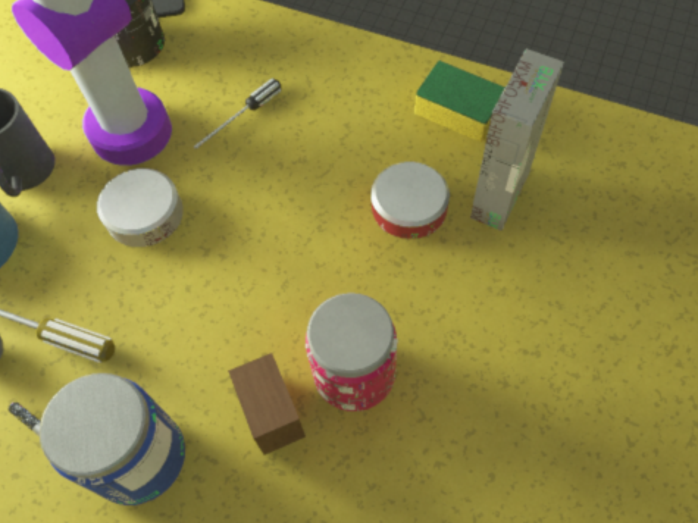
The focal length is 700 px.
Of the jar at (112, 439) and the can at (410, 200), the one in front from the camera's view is the jar.
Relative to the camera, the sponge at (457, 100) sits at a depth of 81.4 centimeters.
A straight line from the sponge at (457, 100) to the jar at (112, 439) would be 51.9 centimeters long.
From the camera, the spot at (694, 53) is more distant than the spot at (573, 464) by 143.1 centimeters.
